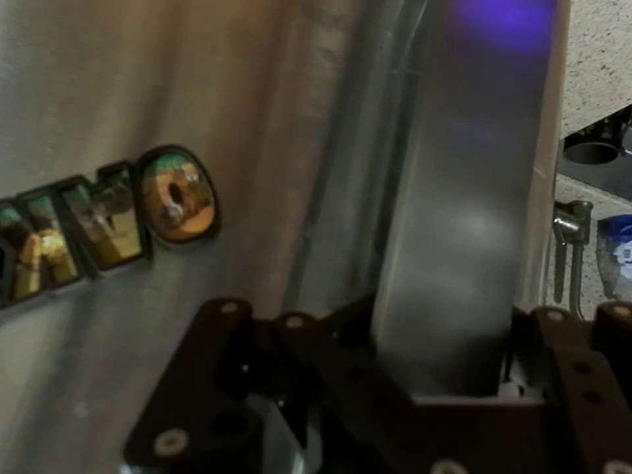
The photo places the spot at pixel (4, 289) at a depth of 14.3 cm.
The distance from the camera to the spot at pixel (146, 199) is 15.6 cm.
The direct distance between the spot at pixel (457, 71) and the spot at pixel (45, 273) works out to 14.1 cm.
